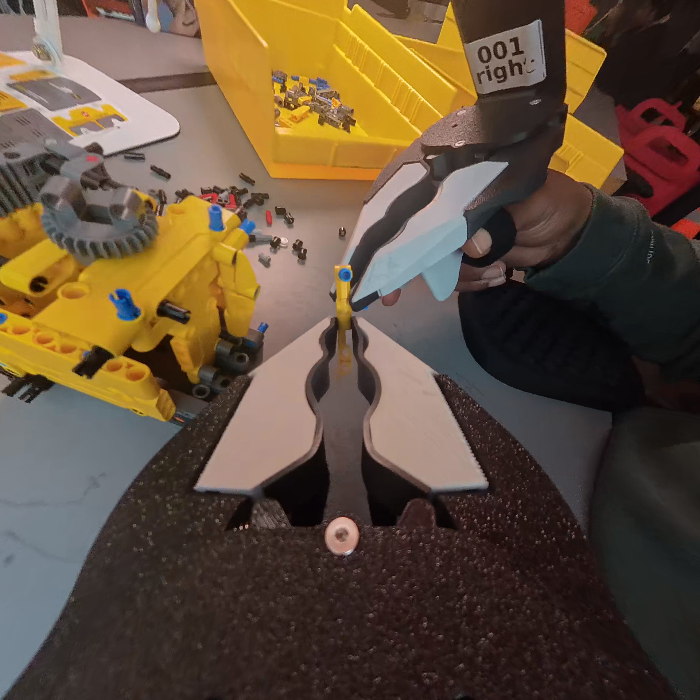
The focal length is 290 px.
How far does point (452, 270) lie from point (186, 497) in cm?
16.6

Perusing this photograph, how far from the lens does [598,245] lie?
21.8 centimetres

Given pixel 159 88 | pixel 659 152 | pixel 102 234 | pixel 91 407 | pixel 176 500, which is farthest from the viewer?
pixel 659 152

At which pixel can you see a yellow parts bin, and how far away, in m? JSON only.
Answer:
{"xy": [341, 113], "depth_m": 0.423}

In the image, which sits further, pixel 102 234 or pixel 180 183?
pixel 180 183

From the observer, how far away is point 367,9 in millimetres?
633

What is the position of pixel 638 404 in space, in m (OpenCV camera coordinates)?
(0.265, 0.050, 0.270)

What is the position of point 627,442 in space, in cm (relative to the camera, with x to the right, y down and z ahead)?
(21.9, 7.3, 23.1)

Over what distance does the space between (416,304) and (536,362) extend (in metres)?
0.11

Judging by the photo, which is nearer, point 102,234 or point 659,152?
point 102,234

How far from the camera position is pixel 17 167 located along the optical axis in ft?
0.35

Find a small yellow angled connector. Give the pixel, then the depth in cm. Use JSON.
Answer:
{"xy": [342, 299], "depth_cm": 14.4}

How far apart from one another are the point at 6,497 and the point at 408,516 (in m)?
0.18

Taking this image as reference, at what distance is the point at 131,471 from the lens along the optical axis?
145 mm

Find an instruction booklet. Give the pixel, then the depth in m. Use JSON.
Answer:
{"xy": [76, 102], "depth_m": 0.263}

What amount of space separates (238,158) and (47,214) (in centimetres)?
28.0

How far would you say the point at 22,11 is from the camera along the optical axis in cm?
130.9

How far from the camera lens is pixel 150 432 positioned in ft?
0.52

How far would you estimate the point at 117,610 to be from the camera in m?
0.05

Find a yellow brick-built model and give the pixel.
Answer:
(132, 295)

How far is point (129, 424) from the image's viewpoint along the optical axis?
0.16 meters
